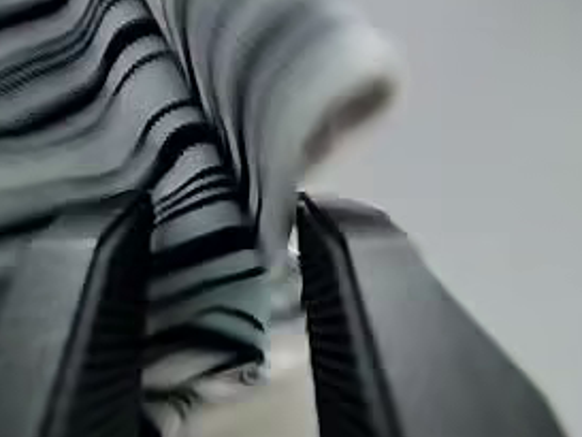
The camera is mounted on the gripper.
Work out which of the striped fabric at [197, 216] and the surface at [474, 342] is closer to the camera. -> The surface at [474, 342]
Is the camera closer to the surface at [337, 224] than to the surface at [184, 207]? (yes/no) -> Yes
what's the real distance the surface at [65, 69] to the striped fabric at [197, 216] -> Approx. 49mm
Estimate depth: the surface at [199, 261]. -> Approx. 99mm
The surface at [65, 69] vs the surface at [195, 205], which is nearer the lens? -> The surface at [195, 205]
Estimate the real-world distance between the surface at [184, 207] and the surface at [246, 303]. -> Approx. 18mm
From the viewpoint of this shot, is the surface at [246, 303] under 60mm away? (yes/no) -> No
